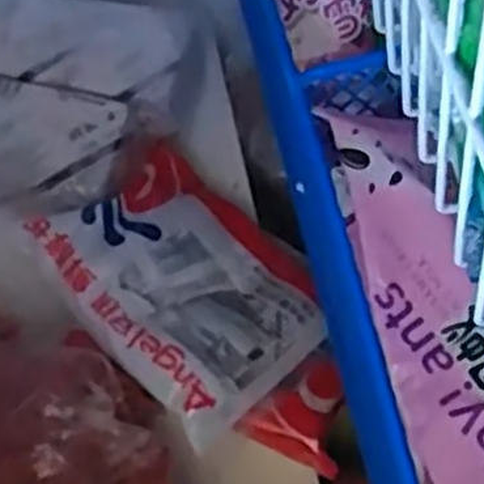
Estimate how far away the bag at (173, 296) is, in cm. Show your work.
Edge pixels: (37, 216), (229, 428)
Real size ~ 17.1 cm
Size in the image = sqrt((229 - 37)**2 + (428 - 216)**2) = 286 px
Focal length ~ 900 px
Distance from the camera = focal length * real size / size in the image = 900 * 17.1 / 286 = 53.8 cm
